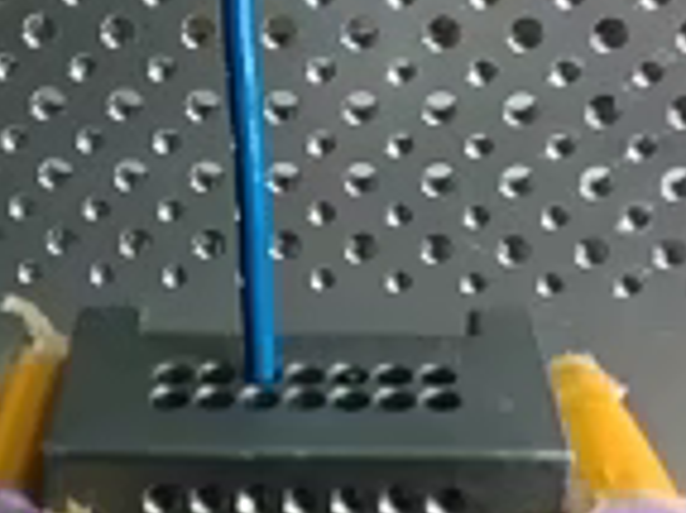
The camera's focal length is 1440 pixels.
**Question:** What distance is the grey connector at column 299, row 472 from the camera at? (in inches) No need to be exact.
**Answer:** The depth is 4 inches.

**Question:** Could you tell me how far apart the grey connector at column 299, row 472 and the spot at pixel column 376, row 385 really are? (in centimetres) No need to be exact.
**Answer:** Straight line: 1 centimetre.

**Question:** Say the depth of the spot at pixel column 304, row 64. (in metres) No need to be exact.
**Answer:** It's about 0.36 metres away.

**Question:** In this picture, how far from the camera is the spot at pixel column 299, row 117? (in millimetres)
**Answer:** Looks like 364 millimetres.

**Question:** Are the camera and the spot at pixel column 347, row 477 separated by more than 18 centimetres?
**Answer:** no

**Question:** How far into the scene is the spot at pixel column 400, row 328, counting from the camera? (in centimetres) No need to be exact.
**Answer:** The depth is 39 centimetres.

